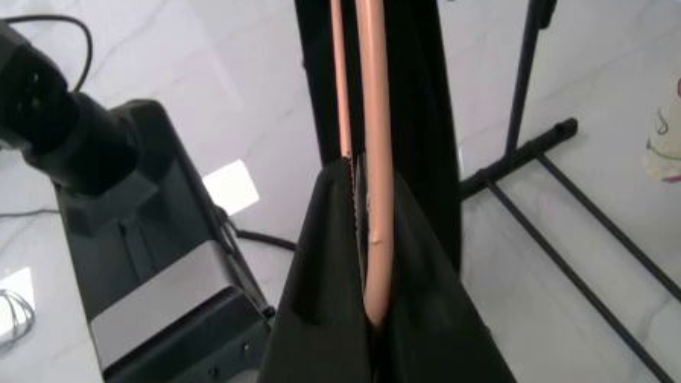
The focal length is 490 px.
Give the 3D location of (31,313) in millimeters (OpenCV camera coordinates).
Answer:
(-835, 330, 1273)

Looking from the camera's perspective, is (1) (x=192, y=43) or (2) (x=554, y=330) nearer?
(2) (x=554, y=330)

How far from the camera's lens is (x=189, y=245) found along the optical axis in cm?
44.9

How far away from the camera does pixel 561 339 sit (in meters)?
1.016

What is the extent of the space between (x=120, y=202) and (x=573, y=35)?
4.324 feet

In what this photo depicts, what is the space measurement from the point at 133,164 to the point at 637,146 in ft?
3.772

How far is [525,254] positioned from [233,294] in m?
0.856

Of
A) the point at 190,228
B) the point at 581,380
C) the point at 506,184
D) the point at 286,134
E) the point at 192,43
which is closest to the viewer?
the point at 190,228

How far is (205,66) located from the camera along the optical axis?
5.238 ft

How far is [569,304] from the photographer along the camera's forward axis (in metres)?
1.045

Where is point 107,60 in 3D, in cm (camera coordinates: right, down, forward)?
(-85.0, -48.0, 173.0)

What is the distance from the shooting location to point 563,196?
1.161m

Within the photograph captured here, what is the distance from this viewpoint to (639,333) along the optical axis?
0.994 metres

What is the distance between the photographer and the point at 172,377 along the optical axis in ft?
1.407

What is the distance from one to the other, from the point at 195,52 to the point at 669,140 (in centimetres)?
145.3

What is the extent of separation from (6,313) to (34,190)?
1.264 ft

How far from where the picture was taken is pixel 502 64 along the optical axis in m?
1.374

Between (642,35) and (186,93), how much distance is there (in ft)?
4.342

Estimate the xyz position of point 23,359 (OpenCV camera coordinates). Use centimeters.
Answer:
(-81.8, 43.4, 121.6)

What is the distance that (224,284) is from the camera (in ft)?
1.378

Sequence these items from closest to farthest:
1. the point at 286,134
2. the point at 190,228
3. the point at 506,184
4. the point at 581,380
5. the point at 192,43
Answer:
1. the point at 190,228
2. the point at 581,380
3. the point at 506,184
4. the point at 286,134
5. the point at 192,43

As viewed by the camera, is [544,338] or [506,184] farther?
[506,184]

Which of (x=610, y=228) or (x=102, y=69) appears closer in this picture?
(x=610, y=228)
